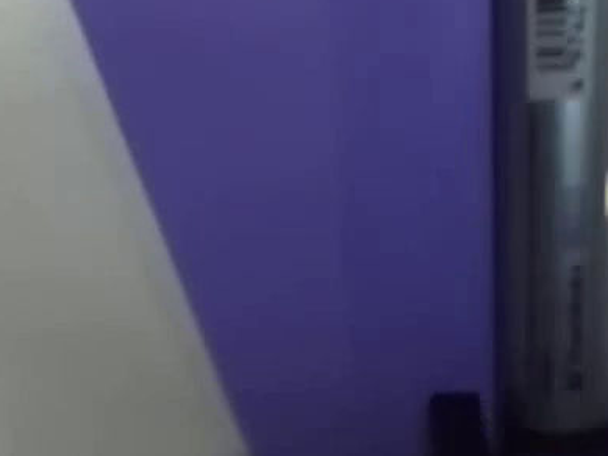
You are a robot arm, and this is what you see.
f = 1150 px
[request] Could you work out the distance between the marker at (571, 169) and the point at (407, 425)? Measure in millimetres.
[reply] 45 mm
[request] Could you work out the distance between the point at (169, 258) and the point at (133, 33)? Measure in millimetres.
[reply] 30 mm
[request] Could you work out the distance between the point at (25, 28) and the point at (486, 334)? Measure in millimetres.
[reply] 77 mm
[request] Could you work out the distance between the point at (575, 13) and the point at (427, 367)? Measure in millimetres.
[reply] 54 mm
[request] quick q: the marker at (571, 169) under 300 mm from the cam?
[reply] yes
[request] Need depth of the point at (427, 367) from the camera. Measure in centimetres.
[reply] 16.8 cm
